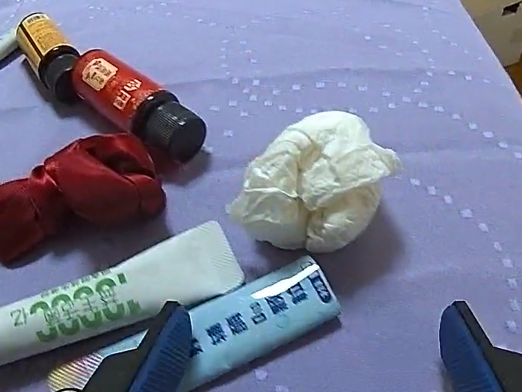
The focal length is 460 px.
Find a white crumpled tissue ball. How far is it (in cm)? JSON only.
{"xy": [315, 191], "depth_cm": 12.4}
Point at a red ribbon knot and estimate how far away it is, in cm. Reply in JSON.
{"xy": [68, 195], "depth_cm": 12.5}
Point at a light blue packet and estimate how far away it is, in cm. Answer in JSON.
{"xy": [262, 321], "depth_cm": 12.2}
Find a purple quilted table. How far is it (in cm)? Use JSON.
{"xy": [240, 25], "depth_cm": 23.1}
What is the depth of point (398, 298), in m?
0.137
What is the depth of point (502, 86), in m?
0.208
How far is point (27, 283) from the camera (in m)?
0.131
